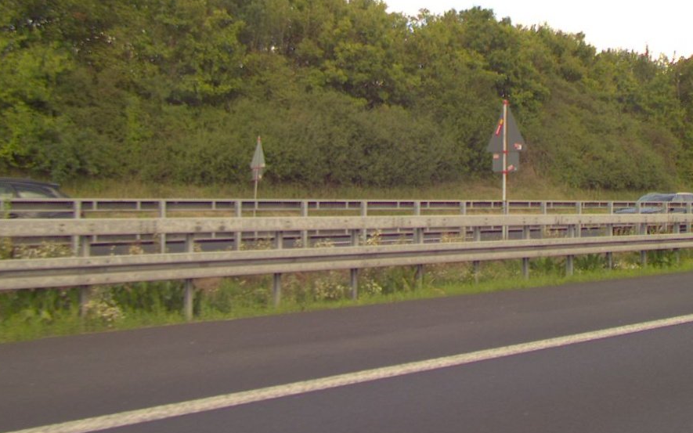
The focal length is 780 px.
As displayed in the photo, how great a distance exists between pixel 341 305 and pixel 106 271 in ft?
9.94

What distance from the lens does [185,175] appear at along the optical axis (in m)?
32.4

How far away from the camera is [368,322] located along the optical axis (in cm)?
918

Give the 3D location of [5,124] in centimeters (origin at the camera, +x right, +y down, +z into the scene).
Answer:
(-1212, -320, 2851)

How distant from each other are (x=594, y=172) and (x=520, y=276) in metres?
37.9

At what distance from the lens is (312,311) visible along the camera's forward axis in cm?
988

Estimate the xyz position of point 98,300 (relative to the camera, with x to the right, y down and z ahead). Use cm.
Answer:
(-289, 94, 933)

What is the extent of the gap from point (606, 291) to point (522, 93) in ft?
125

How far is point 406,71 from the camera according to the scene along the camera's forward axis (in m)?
43.8

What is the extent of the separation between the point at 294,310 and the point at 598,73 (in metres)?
53.6

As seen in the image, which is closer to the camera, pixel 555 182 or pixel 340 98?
pixel 340 98

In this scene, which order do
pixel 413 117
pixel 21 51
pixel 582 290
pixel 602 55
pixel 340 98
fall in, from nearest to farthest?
pixel 582 290 < pixel 21 51 < pixel 340 98 < pixel 413 117 < pixel 602 55

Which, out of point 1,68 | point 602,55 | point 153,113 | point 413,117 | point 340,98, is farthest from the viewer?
point 602,55

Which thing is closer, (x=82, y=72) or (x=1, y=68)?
(x=1, y=68)

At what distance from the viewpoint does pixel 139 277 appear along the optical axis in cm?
935

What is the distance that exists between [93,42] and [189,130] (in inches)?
268

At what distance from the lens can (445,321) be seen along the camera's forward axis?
9102mm

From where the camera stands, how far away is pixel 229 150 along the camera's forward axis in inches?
1310

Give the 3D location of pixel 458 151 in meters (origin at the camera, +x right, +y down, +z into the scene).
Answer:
(6.12, -3.39, 41.74)

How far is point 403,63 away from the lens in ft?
138

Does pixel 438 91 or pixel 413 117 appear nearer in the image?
pixel 413 117

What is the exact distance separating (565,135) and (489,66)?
657 cm

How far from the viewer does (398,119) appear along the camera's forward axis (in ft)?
131
